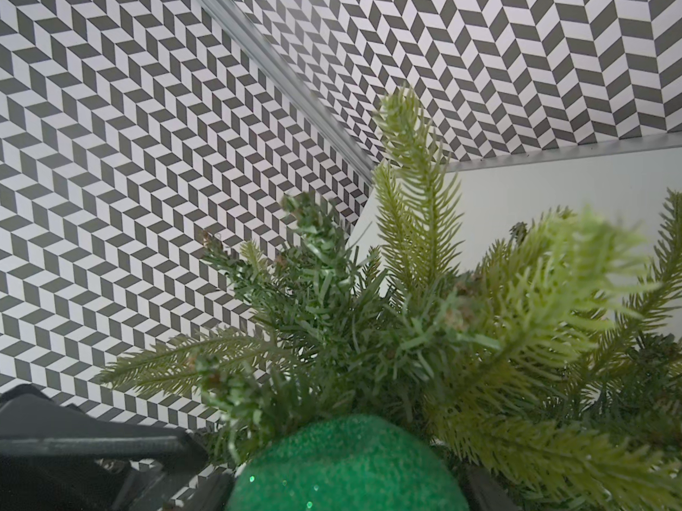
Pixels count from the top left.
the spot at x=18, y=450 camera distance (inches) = 4.3
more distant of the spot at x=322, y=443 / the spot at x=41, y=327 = spot at x=41, y=327
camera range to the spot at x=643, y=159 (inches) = 18.1
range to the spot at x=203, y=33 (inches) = 24.7
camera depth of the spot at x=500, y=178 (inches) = 23.1
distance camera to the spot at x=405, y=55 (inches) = 21.8
